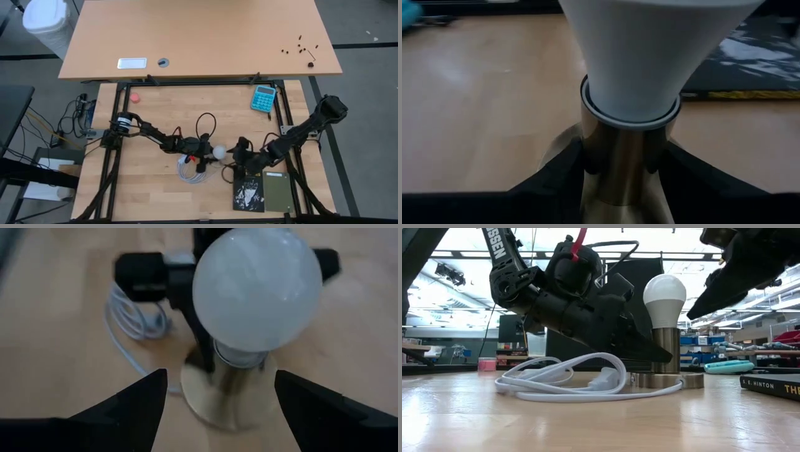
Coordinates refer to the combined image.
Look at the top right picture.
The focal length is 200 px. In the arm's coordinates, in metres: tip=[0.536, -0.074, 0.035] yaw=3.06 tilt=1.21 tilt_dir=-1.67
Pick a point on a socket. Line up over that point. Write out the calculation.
Socket: at (623, 168)
Spot straight below the gripper: (616, 180)
Error right in the picture ≈ -0.001 m
Error up in the picture ≈ -0.023 m (measured in the arm's xy plane; from this camera angle, the point appears above the landing spot)
Picture right, in the arm's axes = (cos(yaw), sin(yaw)) = (cos(3.06), sin(3.06)) = (-0.997, 0.082)
Picture up, in the arm's axes = (-sin(yaw), cos(yaw)) = (-0.082, -0.997)
Move = error right × picture right + error up × picture up = -0.001 × (-0.997, 0.082) + (-0.023) × (-0.082, -0.997) = (0.003, 0.023) m
Goal = tip + move = (0.536, -0.074) + (0.003, 0.023) = (0.539, -0.051) m
Distance to move = √(0.003² + 0.023²) = 0.023 m
Lined up before moving (within 0.02 m)? 0.023 ≥ 0.02, so no
